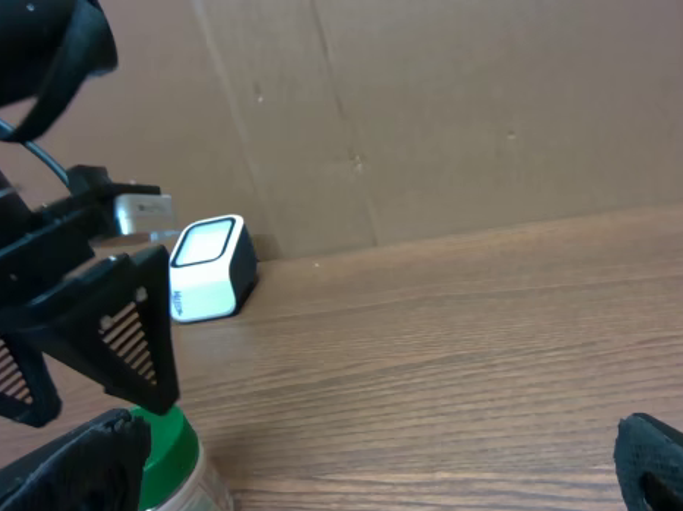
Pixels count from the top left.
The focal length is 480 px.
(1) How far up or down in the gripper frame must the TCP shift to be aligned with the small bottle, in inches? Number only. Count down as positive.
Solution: 6.1
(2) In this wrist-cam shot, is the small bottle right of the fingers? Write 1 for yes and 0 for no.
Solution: 0
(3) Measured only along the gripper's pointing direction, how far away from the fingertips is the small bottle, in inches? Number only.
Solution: 4.2
